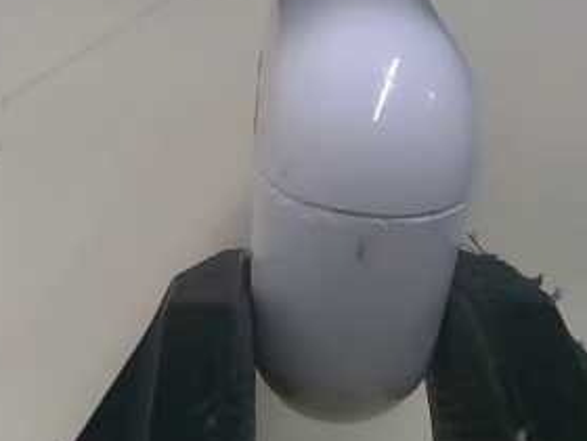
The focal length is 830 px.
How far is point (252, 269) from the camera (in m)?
0.082
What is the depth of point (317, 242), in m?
0.072
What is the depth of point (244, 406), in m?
0.067
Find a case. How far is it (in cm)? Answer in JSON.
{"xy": [359, 215], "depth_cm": 7.0}
